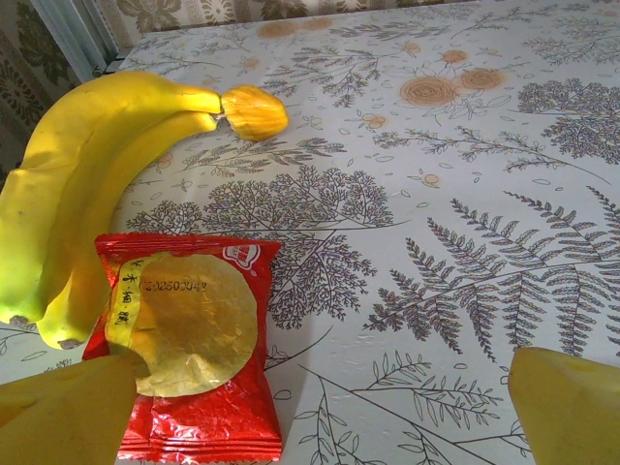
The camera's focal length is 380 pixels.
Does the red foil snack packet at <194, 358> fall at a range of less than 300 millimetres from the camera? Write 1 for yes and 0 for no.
1

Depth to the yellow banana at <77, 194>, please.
I'd say 6.8 inches.

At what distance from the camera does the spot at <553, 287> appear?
6.6 inches.

